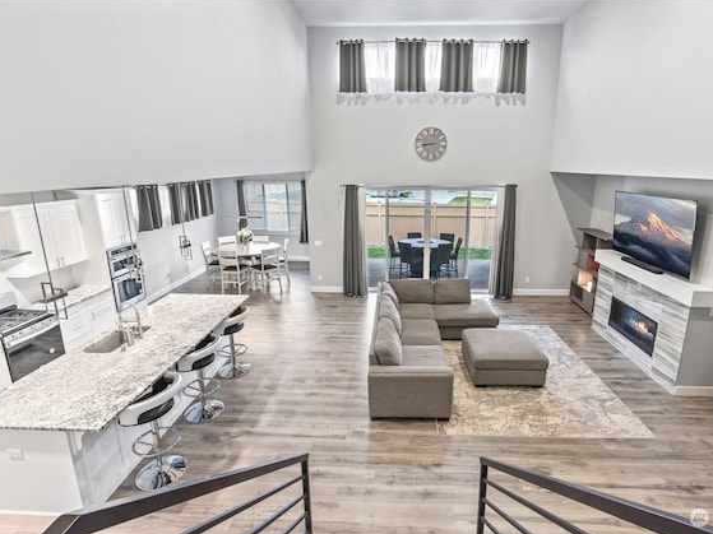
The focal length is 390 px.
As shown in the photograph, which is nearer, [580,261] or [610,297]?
[610,297]

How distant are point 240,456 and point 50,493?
1482 mm

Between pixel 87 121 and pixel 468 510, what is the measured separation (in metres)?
4.17

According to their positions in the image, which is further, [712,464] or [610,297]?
[610,297]

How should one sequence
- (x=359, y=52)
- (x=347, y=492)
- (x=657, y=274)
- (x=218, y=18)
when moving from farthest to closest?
(x=359, y=52)
(x=657, y=274)
(x=218, y=18)
(x=347, y=492)

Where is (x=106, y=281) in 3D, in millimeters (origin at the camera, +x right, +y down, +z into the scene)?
(-3830, 215, 6277)

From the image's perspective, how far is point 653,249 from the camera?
5266 millimetres

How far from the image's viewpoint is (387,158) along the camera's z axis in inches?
319

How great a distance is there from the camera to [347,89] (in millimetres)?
7834

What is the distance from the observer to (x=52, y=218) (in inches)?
217

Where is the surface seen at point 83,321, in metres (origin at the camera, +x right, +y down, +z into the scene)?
(-3.84, 0.77, 5.78)

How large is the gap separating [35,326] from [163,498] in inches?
193

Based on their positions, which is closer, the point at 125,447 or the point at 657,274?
the point at 125,447

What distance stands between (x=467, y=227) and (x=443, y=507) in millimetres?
6050

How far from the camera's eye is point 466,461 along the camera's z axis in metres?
3.80

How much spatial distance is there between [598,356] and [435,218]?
4078 mm

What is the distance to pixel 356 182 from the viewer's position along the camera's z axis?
326 inches

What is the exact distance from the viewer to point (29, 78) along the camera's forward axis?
242 centimetres

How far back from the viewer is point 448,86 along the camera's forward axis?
760 centimetres

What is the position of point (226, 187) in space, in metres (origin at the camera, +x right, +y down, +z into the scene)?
(-3.68, -2.25, 11.45)

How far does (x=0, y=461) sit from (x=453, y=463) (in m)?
3.81

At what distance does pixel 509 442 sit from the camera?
4.04m

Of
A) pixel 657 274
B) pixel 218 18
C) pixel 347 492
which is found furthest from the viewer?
pixel 657 274
